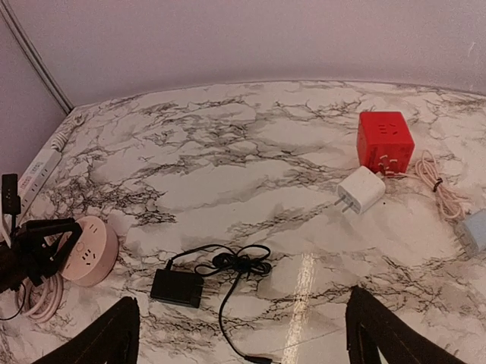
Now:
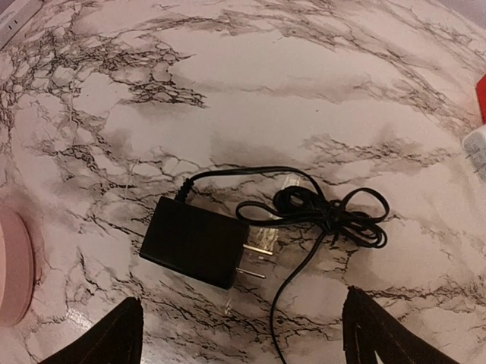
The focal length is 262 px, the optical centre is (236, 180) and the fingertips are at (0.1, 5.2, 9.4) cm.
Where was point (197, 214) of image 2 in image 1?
[173, 273]
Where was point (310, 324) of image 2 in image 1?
[242, 322]
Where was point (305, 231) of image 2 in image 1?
[232, 274]
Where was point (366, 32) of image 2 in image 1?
[267, 143]
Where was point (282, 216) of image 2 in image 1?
[217, 268]
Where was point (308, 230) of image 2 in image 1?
[233, 273]
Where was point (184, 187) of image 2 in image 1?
[168, 264]
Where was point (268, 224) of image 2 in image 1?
[211, 274]
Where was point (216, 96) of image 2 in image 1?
[181, 215]
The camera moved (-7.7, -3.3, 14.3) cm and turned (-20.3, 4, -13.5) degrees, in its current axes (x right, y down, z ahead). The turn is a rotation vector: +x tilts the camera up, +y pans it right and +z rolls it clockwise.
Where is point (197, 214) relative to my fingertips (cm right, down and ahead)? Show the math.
Match in image 1: (173, 273)
Lens distortion: too large to triangulate
Depth ≈ 12.9 cm
Right of the camera = (x - centre x) · depth / focal length = (197 - 236) · 12.9 / 262 = -1.9 cm
Down from the camera = (y - centre y) · depth / focal length = (214 - 180) · 12.9 / 262 = 1.7 cm
From the fingertips = (right, down, depth) - fingertips = (-1.9, 1.7, 12.9) - (0.1, 5.2, 9.4) = (-2.0, -3.5, 3.5) cm
Between the fingers? no
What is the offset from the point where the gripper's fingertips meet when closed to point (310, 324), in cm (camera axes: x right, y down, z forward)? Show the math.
Match in image 1: (242, 322)
Lens distortion: noticeable, but triangulation still works here
Corrected for the turn = (242, 322) rotated by (20.3, -4, 13.5) degrees = (204, 214)
Parallax in y = 214 - 324 = -110 px
Pixels from centre = 214 - 180 = 34 px
Depth = (focal length · move down - pixels from centre · move ahead) / parallax = (262 · (-3.3) - 34 · 14.3) / (-110) = (-864.6 - 486.2) / (-110) = -1350.8 / (-110) = 12.3 cm
Right of the camera ≈ 4.0 cm
Down from the camera ≈ 7.8 cm
From the fingertips = (right, down, depth) - fingertips = (4.0, 7.8, 12.3) - (0.1, 5.2, 9.4) = (3.9, 2.6, 2.9) cm
Between the fingers? no
